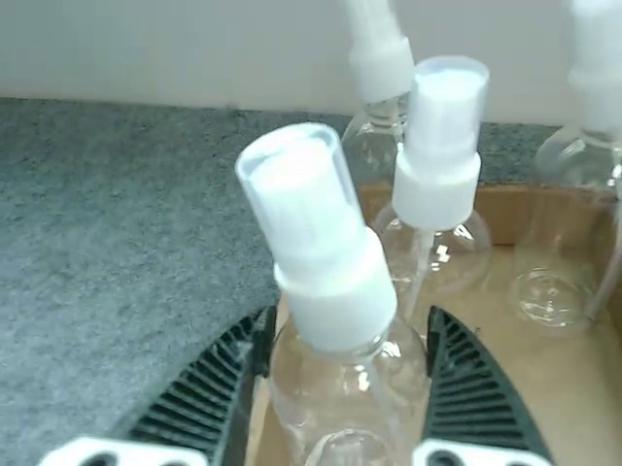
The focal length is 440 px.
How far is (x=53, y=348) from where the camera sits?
0.771 ft

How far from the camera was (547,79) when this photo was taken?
0.985ft

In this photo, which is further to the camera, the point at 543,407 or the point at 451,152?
the point at 543,407

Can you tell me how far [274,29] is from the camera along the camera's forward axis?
0.33m

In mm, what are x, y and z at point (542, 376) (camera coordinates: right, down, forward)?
(96, 62, 192)

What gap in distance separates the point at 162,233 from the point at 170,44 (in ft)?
0.58

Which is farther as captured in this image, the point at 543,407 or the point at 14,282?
the point at 14,282

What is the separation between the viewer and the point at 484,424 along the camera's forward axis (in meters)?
0.08

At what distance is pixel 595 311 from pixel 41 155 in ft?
1.35

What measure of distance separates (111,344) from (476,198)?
206 millimetres

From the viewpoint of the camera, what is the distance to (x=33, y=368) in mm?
228

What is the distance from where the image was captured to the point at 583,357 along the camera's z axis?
195 millimetres

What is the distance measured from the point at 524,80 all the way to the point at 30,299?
34.9 centimetres

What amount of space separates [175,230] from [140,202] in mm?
46

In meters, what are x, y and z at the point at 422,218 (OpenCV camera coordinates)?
(0.028, -0.004, 0.122)

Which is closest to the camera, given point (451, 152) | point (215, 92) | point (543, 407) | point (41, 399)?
point (451, 152)

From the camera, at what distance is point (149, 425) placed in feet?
0.27

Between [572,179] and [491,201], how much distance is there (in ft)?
0.22

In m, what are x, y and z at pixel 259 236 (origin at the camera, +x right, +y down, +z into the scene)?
(-0.039, 0.002, 0.274)

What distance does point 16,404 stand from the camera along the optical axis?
215 mm

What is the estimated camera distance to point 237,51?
35.2 cm

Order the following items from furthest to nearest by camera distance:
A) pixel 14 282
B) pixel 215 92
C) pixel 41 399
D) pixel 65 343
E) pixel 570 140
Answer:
1. pixel 215 92
2. pixel 14 282
3. pixel 65 343
4. pixel 41 399
5. pixel 570 140

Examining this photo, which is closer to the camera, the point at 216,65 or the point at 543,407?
the point at 543,407
